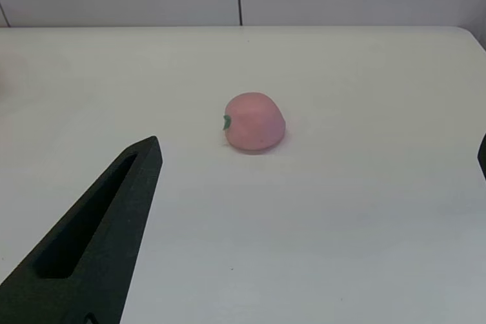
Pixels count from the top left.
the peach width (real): 6.3 cm
